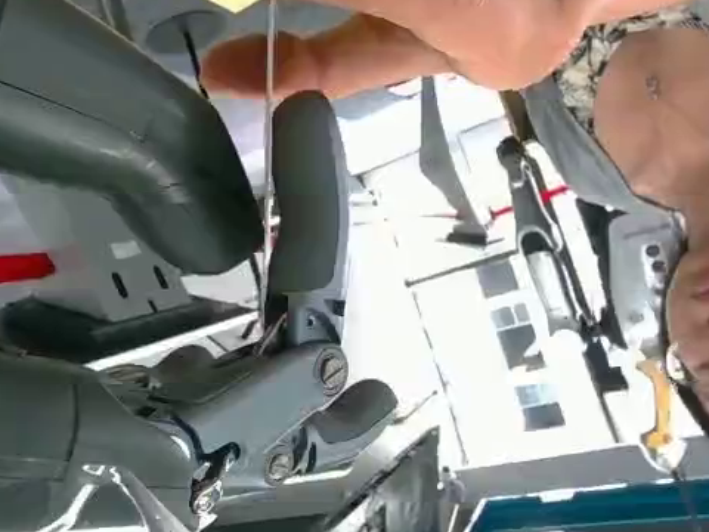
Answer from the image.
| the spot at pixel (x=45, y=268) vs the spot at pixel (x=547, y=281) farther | the spot at pixel (x=547, y=281) |
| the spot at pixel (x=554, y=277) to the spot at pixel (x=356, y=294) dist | 3.55 m |
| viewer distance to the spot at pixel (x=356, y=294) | 5.39 m |
